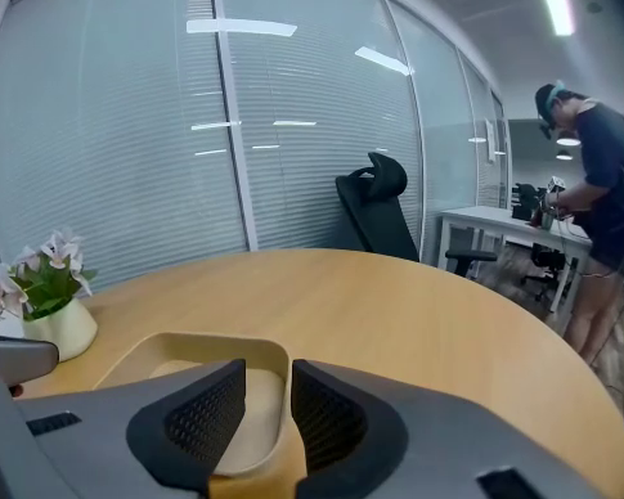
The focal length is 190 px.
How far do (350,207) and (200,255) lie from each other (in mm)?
535

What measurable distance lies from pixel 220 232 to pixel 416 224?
1112mm

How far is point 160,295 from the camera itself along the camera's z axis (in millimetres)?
331

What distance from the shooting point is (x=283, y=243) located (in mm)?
768

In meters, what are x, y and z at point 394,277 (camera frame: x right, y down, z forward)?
(0.163, 0.052, 0.379)

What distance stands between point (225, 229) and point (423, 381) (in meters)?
0.670

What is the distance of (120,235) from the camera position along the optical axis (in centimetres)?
45.4

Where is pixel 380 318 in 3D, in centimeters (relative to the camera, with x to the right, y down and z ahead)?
(9.6, 9.2, 25.8)

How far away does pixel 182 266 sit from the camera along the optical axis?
1.648 ft

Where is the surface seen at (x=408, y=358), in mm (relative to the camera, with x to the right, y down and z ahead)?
(108, 113, 188)

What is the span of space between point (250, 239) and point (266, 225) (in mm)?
86

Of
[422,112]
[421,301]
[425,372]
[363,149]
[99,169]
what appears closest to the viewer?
[425,372]

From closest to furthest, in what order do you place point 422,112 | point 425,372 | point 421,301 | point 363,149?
point 425,372
point 421,301
point 363,149
point 422,112

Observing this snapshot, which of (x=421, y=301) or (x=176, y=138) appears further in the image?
(x=176, y=138)

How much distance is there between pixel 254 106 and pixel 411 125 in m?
0.883

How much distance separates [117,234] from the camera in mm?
448

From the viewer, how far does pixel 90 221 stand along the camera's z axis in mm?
387

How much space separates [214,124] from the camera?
542mm

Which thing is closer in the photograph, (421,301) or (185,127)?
(421,301)

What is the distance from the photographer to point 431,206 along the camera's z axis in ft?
4.027

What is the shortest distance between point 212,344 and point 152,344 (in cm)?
7.3

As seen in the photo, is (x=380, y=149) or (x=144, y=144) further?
(x=380, y=149)

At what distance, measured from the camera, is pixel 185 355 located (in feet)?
0.454
